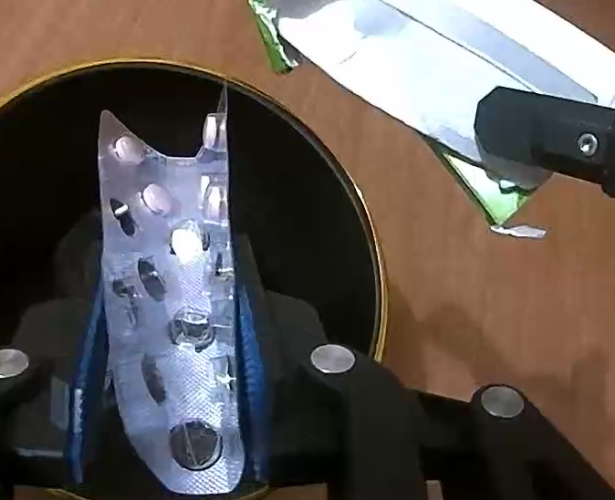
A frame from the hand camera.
Prompt: How far into the scene is the silver pill blister pack at (169, 302), counting from the camera?
(A) 0.110 meters
(B) 0.067 meters
Response: A

Prompt: quick q: the surface at (546, 143) under 0.3 meters from the cam?
(A) Yes
(B) No
Response: A

Prompt: What's the camera's distance to the carton at (429, 37)?
(A) 0.082 meters
(B) 0.150 meters
Response: B

Prompt: distance the silver pill blister pack at (169, 302) and the carton at (429, 37)
(A) 0.071 meters
(B) 0.034 meters
(C) 0.049 meters
(D) 0.102 meters
Response: D

Prompt: depth of the surface at (40, 474)
(A) 0.068 meters
(B) 0.279 meters
(C) 0.138 meters
Response: A

